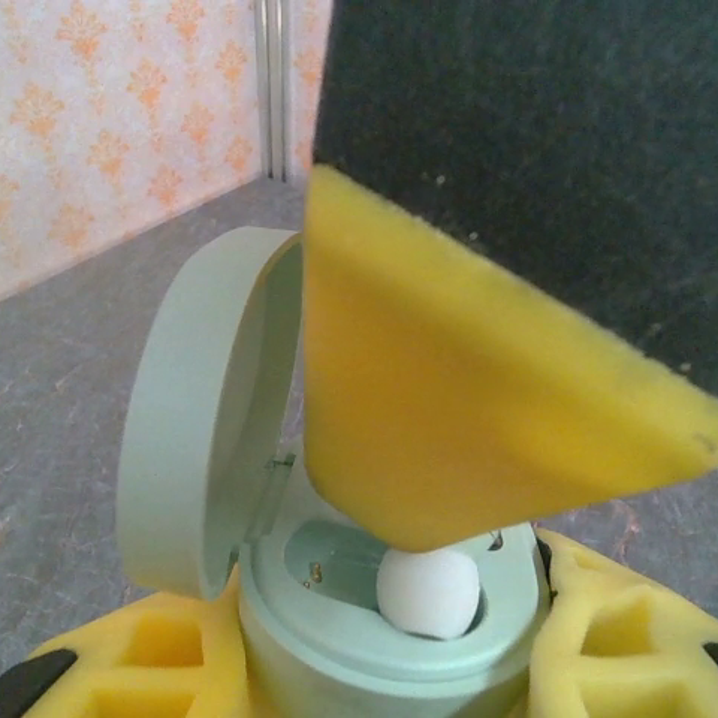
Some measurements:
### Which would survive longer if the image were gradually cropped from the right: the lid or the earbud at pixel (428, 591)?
the lid

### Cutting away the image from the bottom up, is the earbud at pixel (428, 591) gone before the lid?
yes

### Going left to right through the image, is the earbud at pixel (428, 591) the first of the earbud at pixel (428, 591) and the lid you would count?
no

